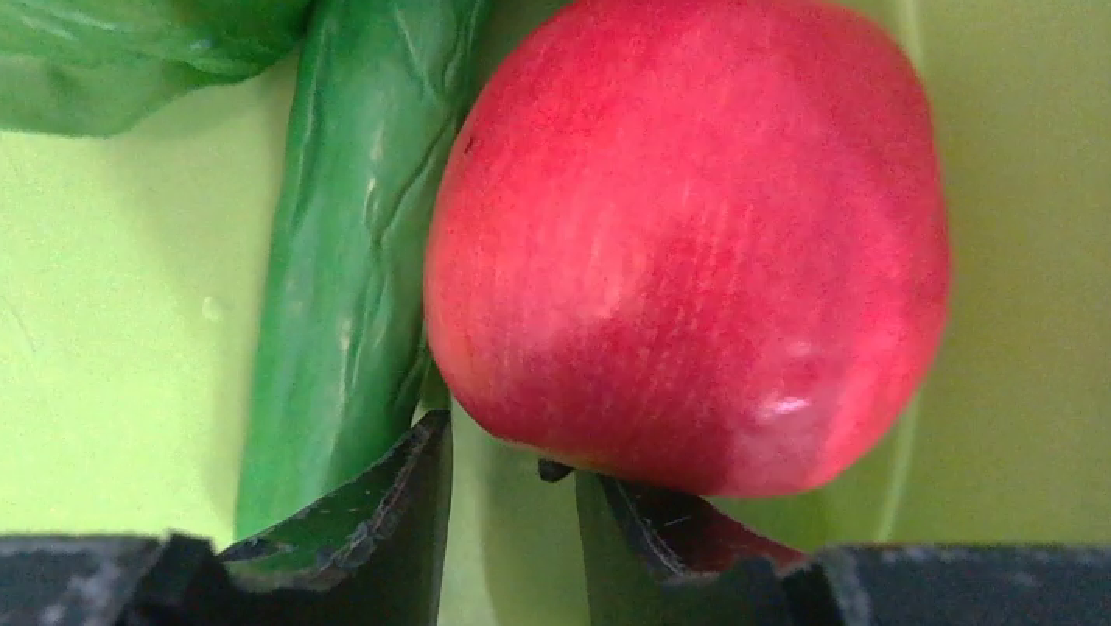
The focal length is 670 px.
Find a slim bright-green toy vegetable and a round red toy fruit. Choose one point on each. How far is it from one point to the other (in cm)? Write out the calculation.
Slim bright-green toy vegetable: at (385, 95), depth ≈ 10.9 cm
Round red toy fruit: at (686, 279), depth ≈ 8.5 cm
Gap in the image plane ≈ 5.4 cm
Depth gap = 10.9 - 8.5 = 2.4 cm
Distance = √(gap in the image plane² + depth gap²) = √(5.4² + 2.4²) = 5.9 cm
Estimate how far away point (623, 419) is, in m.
0.092
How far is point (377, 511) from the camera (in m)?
0.089
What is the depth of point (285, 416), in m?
0.121
